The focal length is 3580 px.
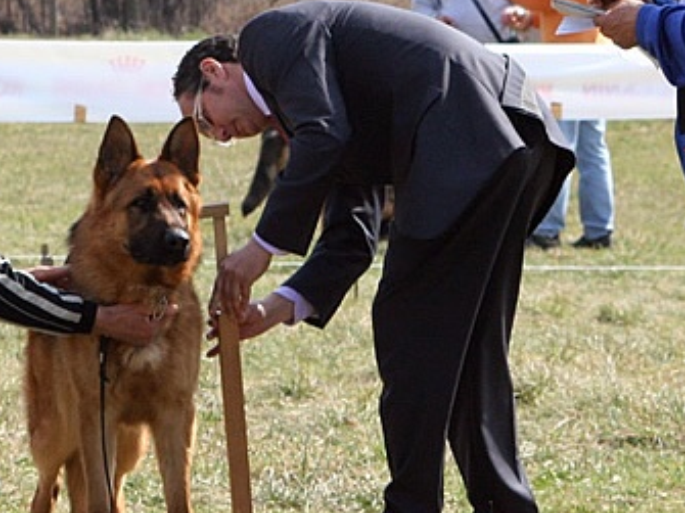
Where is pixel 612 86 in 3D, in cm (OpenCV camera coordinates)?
(155, -98, 2062)

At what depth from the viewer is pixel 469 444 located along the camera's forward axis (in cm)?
969

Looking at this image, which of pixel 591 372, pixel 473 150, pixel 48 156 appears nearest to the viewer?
pixel 473 150

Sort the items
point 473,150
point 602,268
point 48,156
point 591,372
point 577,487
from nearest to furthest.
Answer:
point 473,150, point 577,487, point 591,372, point 602,268, point 48,156

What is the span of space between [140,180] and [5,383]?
4.73 metres

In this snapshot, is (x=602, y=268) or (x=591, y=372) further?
(x=602, y=268)

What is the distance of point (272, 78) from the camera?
9.06 m

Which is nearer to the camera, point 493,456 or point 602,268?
point 493,456

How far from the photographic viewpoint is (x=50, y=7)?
53.0 m

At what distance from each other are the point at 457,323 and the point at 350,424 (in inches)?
159

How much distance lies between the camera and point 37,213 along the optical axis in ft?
79.2

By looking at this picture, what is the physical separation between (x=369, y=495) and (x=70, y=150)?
19873mm

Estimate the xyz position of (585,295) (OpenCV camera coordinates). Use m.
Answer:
(1.27, 0.20, 18.79)

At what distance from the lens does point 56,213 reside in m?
24.2

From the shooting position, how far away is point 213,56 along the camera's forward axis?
380 inches

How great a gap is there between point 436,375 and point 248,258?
60 cm

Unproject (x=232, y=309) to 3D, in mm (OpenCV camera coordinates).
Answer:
(-298, 144, 9674)

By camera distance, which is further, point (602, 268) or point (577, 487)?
point (602, 268)

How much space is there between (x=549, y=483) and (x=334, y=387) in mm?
2735

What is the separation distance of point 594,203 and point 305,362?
7.02 metres

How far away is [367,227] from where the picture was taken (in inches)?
390

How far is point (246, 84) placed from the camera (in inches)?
367

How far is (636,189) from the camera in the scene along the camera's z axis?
91.9ft
